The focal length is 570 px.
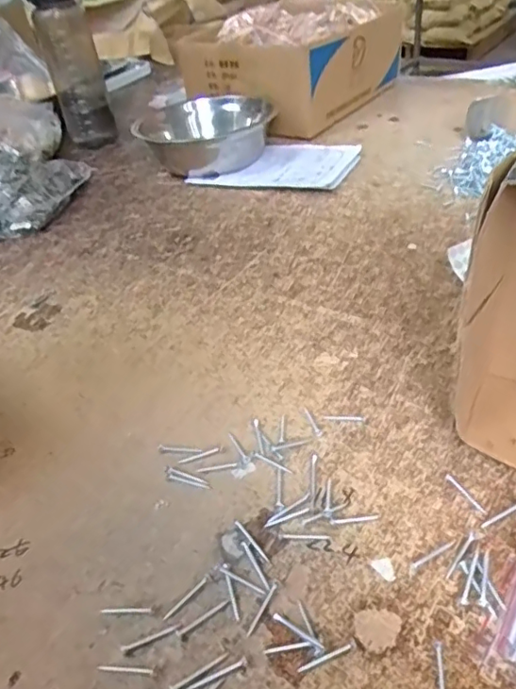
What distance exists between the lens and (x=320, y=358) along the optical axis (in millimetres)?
492

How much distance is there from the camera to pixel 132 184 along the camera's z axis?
0.844 m

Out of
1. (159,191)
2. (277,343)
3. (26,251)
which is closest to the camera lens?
(277,343)

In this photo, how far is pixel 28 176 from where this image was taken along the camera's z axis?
78.6 centimetres

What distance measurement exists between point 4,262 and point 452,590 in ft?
1.982

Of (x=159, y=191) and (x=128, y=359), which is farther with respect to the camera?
(x=159, y=191)

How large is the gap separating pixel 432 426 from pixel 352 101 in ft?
2.296

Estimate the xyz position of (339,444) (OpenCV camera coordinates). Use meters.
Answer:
(0.060, 0.074, 0.415)

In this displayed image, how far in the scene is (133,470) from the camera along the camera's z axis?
0.415 m

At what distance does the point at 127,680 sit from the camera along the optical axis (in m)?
0.300

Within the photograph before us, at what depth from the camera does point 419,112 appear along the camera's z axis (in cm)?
94.4

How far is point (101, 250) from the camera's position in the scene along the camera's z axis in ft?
2.252

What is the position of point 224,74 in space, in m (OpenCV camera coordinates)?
(-0.054, -0.432, 0.917)

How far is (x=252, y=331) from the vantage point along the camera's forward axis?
0.530 metres

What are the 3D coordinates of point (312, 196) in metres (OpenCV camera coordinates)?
(0.072, -0.193, 0.743)

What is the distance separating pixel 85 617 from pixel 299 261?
0.411 metres

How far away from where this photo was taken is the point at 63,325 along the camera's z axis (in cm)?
57.0

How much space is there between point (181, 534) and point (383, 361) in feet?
0.726

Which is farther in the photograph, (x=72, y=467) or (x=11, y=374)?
(x=11, y=374)

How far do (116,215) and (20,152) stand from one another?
0.214 meters

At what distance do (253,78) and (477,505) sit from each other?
758 mm

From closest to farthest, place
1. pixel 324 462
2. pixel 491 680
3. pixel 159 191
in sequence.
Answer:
pixel 491 680 < pixel 324 462 < pixel 159 191

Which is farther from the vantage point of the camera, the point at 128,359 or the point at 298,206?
the point at 298,206
